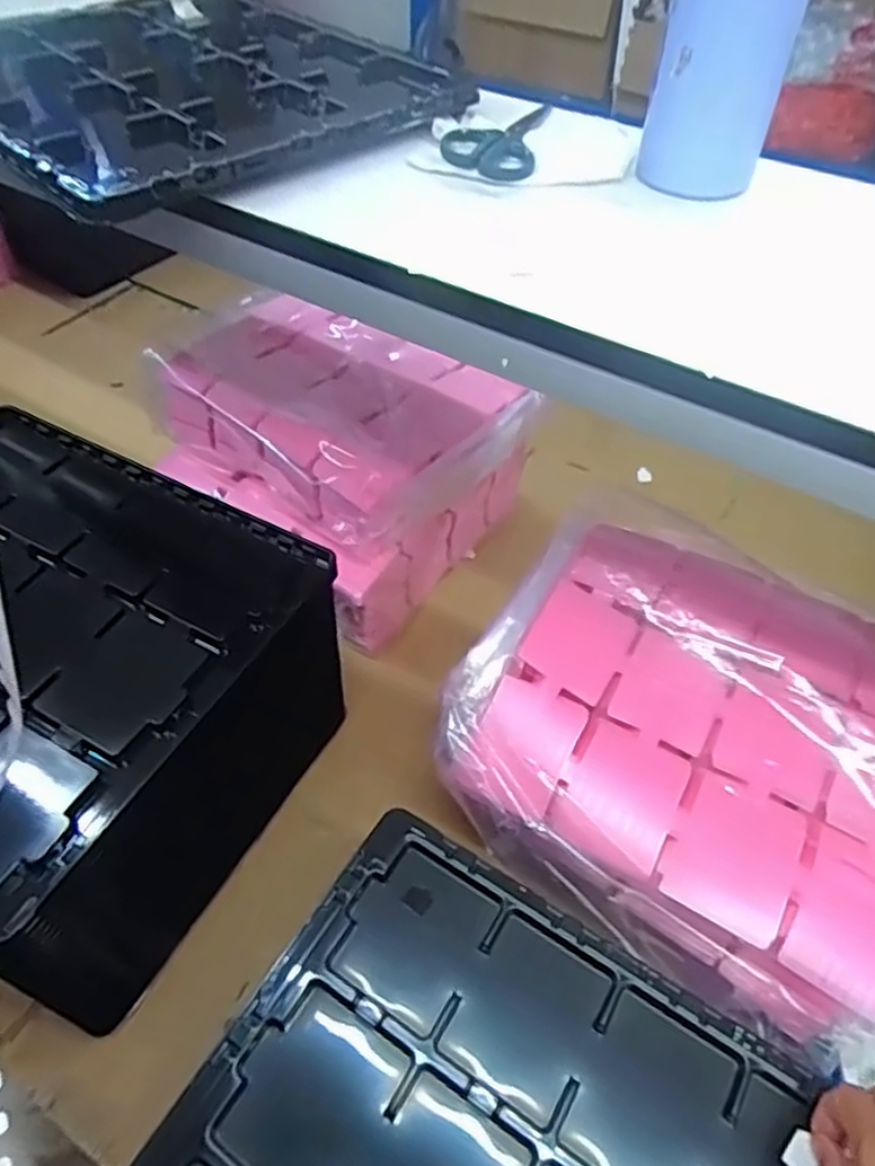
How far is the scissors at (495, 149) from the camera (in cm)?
55.6
